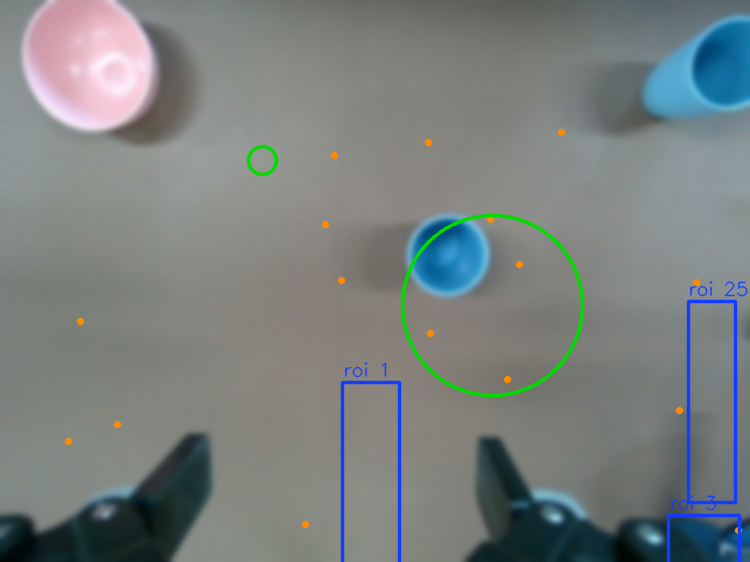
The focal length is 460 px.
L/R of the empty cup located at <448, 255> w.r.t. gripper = right
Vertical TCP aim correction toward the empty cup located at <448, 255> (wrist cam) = up
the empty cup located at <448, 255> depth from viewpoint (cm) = 54.2
